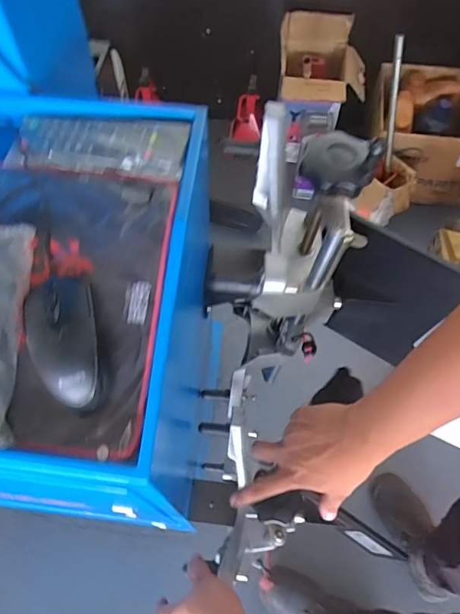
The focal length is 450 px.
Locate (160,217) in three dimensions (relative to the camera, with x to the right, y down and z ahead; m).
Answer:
(-0.063, -0.079, 0.404)

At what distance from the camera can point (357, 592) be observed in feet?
3.405

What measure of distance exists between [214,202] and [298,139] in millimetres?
405

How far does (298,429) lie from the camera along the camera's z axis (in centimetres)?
47.6

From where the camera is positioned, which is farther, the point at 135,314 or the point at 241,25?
the point at 241,25

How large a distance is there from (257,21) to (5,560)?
1.738m

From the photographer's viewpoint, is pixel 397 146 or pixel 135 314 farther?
pixel 397 146

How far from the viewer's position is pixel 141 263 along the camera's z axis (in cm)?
39.1

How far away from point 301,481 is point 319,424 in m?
0.066

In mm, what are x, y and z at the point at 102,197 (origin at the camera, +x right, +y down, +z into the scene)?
(-119, -102, 419)

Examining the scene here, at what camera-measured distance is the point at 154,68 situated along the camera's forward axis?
5.570 ft

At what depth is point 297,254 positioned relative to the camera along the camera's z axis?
21.44 inches

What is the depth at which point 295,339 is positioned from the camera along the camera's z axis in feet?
1.927

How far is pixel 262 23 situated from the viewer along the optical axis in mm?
1485

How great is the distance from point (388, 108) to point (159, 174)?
1193 mm

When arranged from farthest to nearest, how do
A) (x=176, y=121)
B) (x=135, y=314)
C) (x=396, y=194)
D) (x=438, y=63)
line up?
(x=438, y=63) > (x=396, y=194) > (x=176, y=121) > (x=135, y=314)

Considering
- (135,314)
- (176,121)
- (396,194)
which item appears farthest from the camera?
(396,194)

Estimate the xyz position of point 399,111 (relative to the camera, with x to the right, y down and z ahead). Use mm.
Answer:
(532, -612, 1454)

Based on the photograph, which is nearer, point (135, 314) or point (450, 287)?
point (135, 314)

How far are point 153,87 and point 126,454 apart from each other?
60.33 inches

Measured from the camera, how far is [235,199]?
1.498 meters

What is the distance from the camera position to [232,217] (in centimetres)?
154.5

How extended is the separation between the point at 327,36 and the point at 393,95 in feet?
1.228
